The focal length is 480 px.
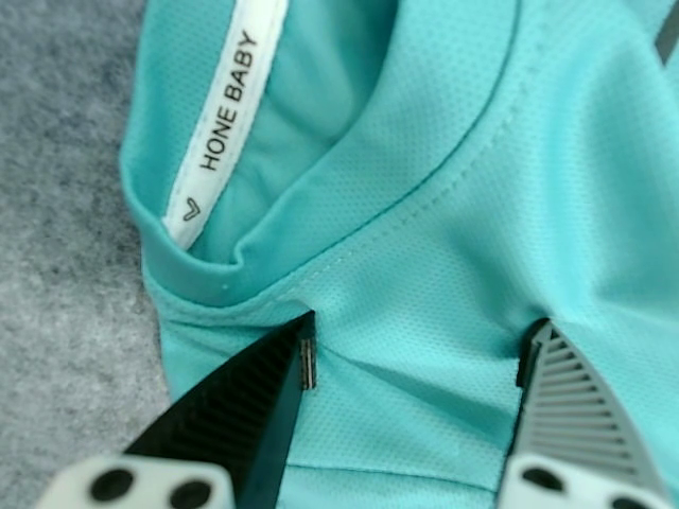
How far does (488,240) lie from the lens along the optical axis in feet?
0.352

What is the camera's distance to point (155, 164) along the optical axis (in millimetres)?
103

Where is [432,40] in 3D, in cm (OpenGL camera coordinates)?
(1.8, 4.1, -9.1)

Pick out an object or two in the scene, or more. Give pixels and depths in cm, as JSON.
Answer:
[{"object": "teal shirt", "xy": [424, 265], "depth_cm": 11.3}, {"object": "white neck label", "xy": [222, 117], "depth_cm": 10.1}]

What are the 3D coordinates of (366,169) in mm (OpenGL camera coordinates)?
(6, 19, -103)

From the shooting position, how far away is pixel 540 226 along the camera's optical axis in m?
0.106

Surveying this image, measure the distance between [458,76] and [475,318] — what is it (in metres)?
0.057

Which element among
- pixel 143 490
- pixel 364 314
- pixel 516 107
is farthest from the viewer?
pixel 364 314

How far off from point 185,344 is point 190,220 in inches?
1.30

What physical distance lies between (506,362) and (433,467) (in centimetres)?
3.6

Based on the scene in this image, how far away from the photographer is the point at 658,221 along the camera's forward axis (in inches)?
4.20

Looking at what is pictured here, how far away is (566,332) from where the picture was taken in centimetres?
11.7

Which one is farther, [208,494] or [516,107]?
[516,107]

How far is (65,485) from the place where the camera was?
70mm

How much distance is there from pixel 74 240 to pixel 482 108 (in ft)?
0.314

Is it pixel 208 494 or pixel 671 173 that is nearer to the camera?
pixel 208 494

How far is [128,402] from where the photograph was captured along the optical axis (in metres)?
0.129

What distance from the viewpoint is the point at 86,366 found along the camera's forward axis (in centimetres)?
12.5
